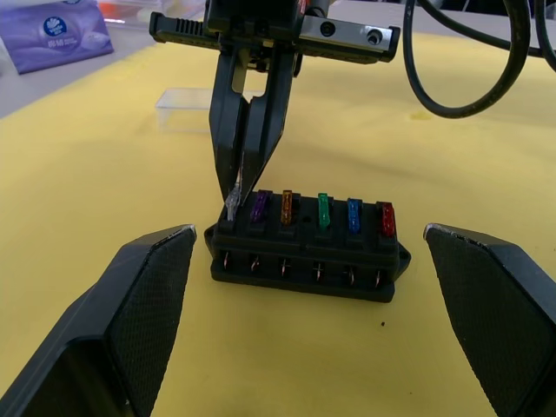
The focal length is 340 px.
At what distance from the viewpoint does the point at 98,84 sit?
0.359m

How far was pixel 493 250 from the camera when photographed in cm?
7.5

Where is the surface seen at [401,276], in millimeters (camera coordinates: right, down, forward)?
(67, 38, 186)

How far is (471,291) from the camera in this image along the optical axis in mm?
80

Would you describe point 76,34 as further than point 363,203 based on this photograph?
Yes

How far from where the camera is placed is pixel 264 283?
173 mm

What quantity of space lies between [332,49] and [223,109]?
0.176 feet

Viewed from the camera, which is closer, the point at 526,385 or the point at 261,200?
the point at 526,385

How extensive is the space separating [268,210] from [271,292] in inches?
1.67

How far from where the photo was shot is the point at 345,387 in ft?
0.453

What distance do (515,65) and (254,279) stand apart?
149 mm

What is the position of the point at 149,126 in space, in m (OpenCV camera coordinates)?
(-0.111, -0.070, 0.294)

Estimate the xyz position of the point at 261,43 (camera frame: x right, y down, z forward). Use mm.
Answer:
(-8, -72, 149)

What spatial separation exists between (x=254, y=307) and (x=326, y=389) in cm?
5.1

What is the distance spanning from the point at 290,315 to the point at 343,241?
0.044m

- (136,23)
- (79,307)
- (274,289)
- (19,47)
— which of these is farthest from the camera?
(136,23)

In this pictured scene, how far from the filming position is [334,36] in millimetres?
140

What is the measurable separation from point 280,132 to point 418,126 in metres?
0.194

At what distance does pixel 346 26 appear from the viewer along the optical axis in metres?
0.139

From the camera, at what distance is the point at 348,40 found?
0.140 meters

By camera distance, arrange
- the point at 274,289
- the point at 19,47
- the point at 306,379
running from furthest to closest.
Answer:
the point at 19,47
the point at 274,289
the point at 306,379

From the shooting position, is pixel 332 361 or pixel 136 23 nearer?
pixel 332 361

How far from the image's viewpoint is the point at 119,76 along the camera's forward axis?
0.374 meters
